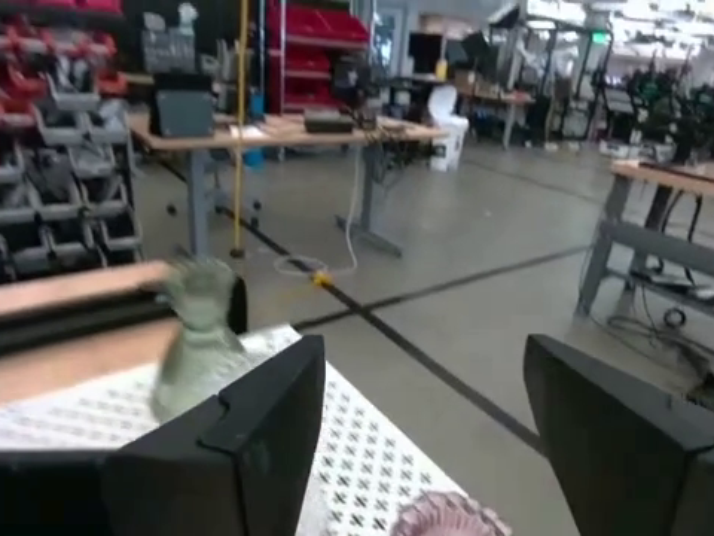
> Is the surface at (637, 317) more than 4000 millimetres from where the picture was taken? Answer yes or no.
No.
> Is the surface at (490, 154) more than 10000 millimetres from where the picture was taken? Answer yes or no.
No.
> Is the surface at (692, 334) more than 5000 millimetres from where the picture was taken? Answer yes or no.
No.
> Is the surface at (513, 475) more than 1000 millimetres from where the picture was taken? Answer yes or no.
Yes.
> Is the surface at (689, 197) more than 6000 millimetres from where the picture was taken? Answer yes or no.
No.
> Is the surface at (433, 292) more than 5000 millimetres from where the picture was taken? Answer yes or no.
No.
